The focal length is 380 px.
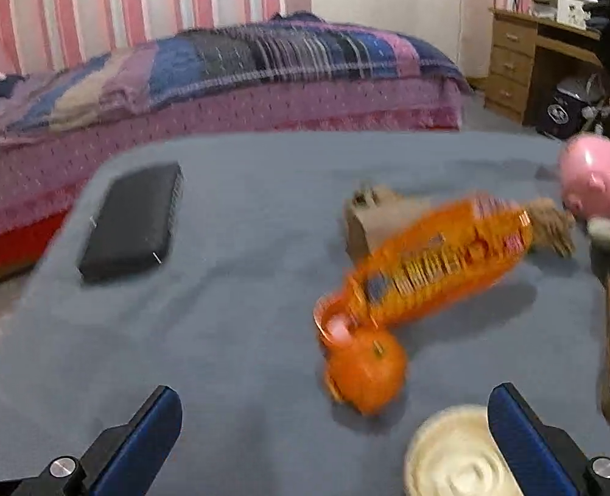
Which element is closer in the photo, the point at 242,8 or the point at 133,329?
the point at 133,329

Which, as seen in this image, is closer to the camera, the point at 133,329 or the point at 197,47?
the point at 133,329

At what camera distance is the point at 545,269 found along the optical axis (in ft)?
0.80

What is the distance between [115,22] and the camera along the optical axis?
7.239 feet

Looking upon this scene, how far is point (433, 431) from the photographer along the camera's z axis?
14.3cm

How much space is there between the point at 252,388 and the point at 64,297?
0.596 feet

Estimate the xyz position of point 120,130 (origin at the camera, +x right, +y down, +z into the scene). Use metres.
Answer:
(-0.524, -0.342, 0.941)

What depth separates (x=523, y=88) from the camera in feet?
6.33

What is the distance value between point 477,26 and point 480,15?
4.19 inches

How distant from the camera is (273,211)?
31.4 cm

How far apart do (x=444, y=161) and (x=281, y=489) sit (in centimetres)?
32.4

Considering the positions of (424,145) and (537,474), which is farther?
(424,145)

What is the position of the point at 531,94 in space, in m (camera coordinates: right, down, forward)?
(1.383, -1.004, 1.902)

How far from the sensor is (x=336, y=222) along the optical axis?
295 mm

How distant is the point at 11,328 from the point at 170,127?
2.872 ft

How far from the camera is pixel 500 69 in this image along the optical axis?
2057 mm

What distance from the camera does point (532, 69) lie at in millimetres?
1801
